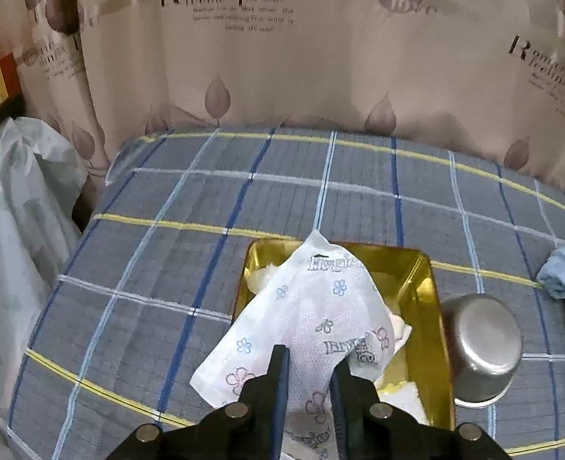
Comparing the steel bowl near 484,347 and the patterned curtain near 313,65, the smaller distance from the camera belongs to the steel bowl.
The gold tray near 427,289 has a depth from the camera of 24.2 centimeters.
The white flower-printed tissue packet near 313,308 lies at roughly 11.5 centimeters from the camera.
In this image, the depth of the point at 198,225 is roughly 35.6 centimeters.
